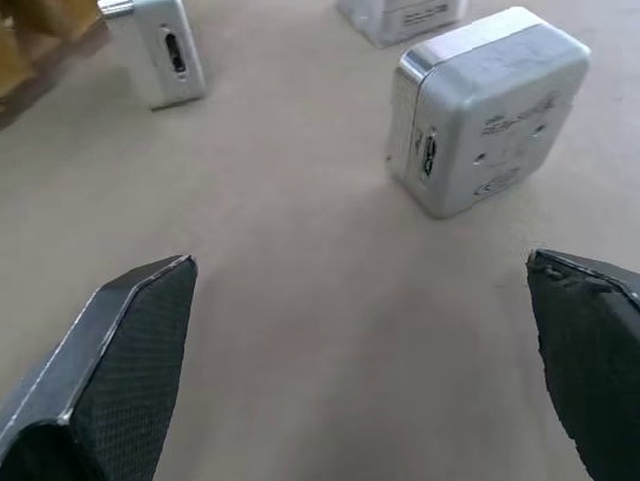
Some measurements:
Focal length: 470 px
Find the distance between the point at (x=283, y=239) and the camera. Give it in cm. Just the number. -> 12.5
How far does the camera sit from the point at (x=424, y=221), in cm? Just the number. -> 12.9
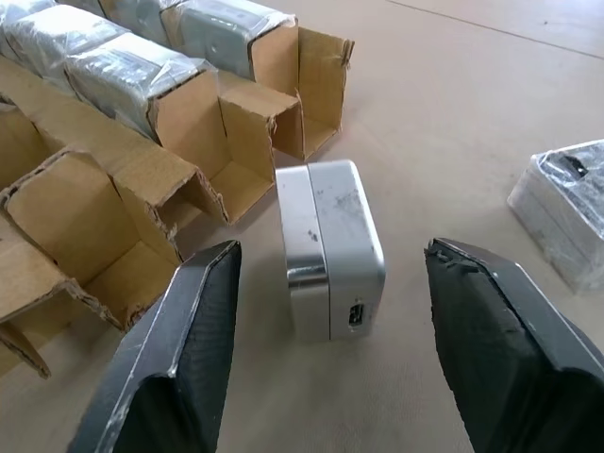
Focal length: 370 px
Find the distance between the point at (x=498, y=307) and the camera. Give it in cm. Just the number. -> 6.6
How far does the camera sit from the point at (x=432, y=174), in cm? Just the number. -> 15.2
